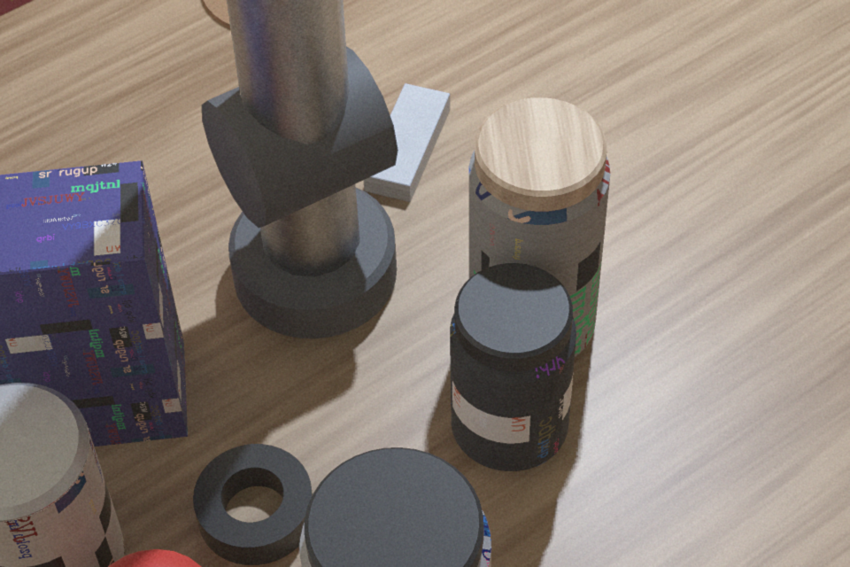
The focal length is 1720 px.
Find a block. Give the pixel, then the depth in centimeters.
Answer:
[414,141], 102.0 centimeters

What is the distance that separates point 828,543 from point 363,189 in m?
0.34

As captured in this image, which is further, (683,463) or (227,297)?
(227,297)

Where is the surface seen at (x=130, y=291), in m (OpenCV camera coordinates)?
(-0.139, 0.004, 0.812)

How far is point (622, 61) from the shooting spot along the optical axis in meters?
1.08

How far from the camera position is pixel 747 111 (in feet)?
3.45

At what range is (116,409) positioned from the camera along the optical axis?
88.8 centimetres

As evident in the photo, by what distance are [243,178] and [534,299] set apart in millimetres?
160

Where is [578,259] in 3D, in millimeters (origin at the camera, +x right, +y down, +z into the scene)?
(77, -12, 864)

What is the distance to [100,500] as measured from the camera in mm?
815

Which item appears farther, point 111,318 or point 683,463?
point 683,463

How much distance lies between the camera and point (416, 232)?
3.274 ft

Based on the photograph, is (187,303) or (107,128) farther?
(107,128)

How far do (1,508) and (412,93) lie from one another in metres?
0.40

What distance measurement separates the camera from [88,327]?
32.68 inches

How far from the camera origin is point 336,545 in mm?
727

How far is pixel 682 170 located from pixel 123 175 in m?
0.36

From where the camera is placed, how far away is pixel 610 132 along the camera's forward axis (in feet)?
3.42
